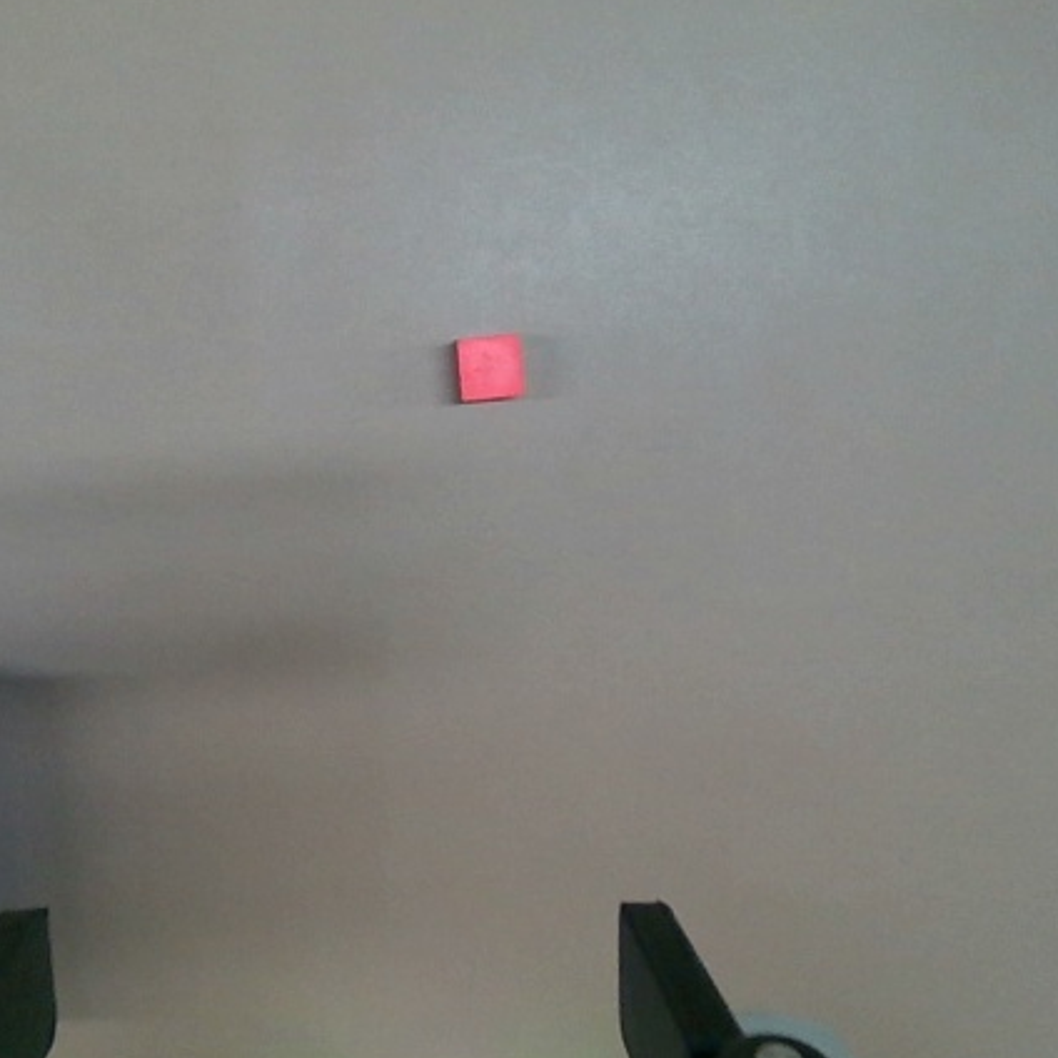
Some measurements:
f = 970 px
Measured across, the bright red matte cube at (490, 363) comes to 3.7 cm.
